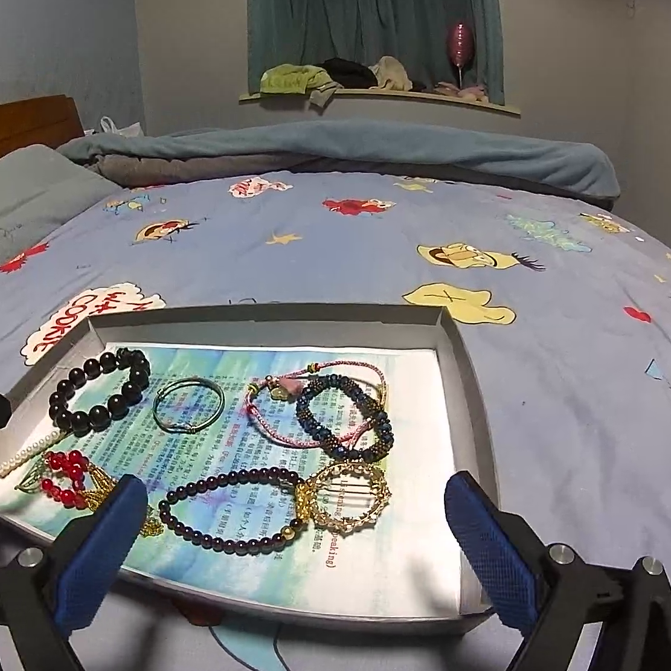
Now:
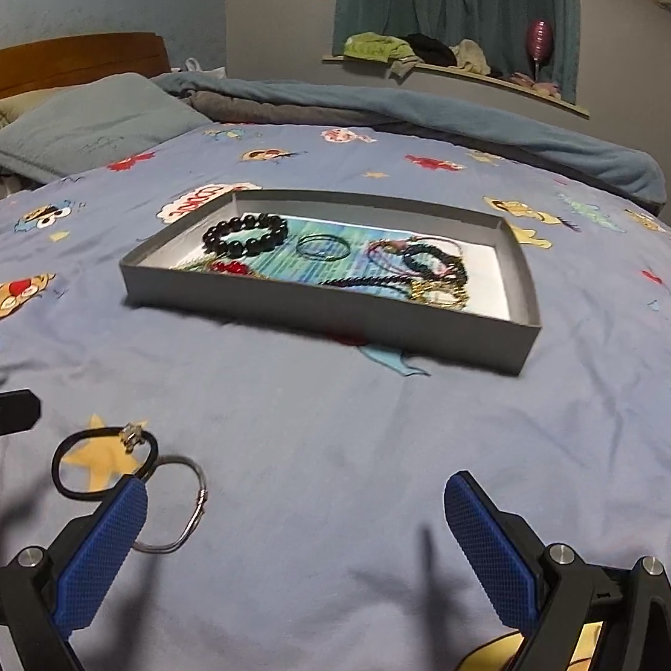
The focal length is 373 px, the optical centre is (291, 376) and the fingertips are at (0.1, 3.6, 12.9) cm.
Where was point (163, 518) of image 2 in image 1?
out of view
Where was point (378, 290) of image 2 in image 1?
[252, 495]
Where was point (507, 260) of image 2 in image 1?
[453, 379]
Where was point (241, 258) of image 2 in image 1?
[87, 437]
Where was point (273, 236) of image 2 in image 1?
[126, 393]
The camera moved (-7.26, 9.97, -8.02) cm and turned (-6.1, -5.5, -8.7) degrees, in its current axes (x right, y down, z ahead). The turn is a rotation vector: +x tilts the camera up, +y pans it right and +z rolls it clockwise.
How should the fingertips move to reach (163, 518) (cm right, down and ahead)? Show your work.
In image 1: out of view, so can't triangulate
Estimated depth ≈ 14.3 cm
Right of the camera ≈ -5.4 cm
Down from the camera ≈ 6.0 cm
Offset = (right, down, depth) - fingertips = (-5.4, 6.0, 14.3) - (0.1, 3.6, 12.9) = (-5.5, 2.4, 1.4) cm
Between the fingers? no
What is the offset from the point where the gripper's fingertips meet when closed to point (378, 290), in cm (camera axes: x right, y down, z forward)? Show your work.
In image 1: (252, 495)
Lens distortion: small
Corrected for the turn = (252, 495) rotated by (6.1, 5.5, 8.7) degrees = (274, 448)
Disparity in y = 448 - 290 = 158 px
Pixels from centre = 448 - 376 = 72 px
Depth = (focal length · move down - pixels from centre · move ahead) / disparity = (373 · 9.97 - 72 · (-8.02)) / 158 = (3718.81 - (-577.44)) / 158 = 4296.25 / 158 = 27.2 cm
Right of the camera ≈ 6.6 cm
Down from the camera ≈ -6.5 cm
Offset = (right, down, depth) - fingertips = (6.6, -6.5, 27.2) - (0.1, 3.6, 12.9) = (6.5, -10.1, 14.3) cm
Between the fingers? no
